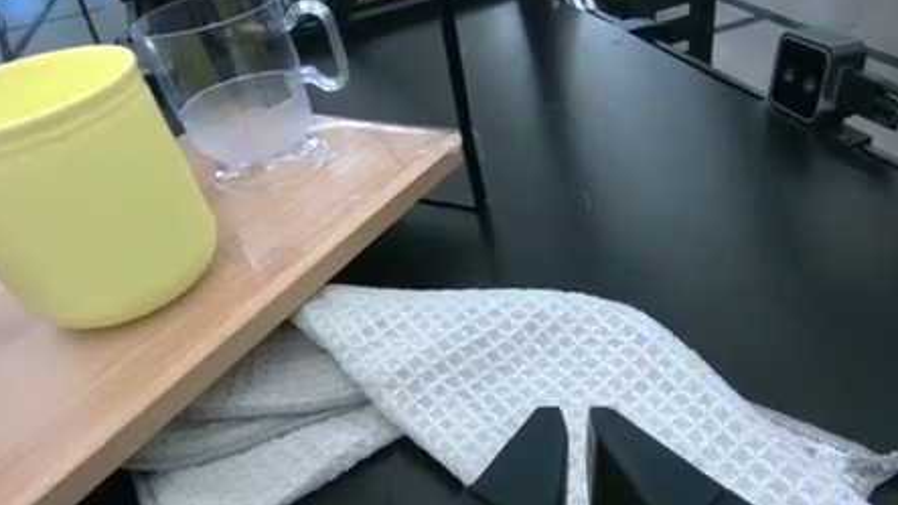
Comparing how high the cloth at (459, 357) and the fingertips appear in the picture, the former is higher.
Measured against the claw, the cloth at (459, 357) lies left.
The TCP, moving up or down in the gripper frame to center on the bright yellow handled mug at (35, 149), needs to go 3.6 cm up.
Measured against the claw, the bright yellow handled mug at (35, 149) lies left.
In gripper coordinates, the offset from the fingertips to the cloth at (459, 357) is 3.3 cm left, 4.6 cm down and 14.7 cm forward.
